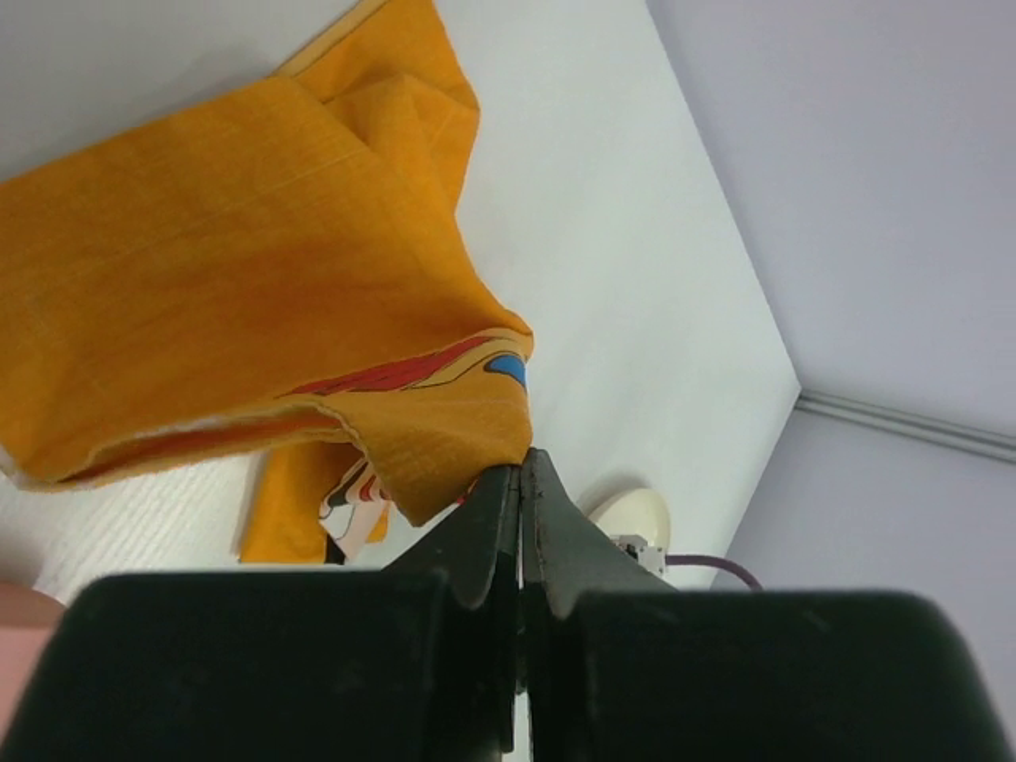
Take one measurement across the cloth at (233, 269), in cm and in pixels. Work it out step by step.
Real span ~ 23.2 cm
Edge pixels: (166, 118), (331, 490)
Span in pixels = sqrt((331 - 166)**2 + (490 - 118)**2) = 407 px
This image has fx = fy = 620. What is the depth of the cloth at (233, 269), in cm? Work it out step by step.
Distance from the camera = focal length * real span / span in pixels = 620 * 23.2 / 407 = 35.3 cm
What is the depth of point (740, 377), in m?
0.85
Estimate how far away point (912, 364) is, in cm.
82.0
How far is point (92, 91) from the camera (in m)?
0.29
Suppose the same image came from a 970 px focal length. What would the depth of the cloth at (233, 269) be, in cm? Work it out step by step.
Distance from the camera = focal length * real span / span in pixels = 970 * 23.2 / 407 = 55.3 cm
